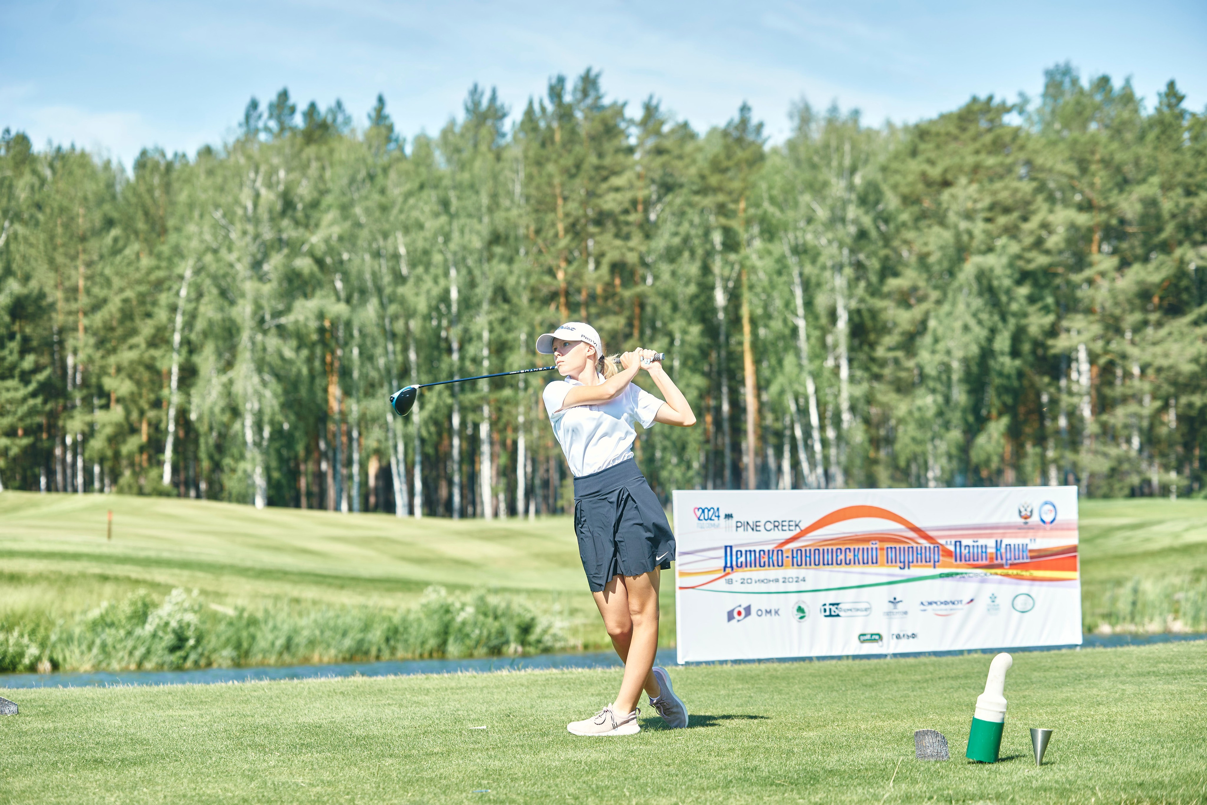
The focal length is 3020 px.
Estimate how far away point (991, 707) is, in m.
9.927
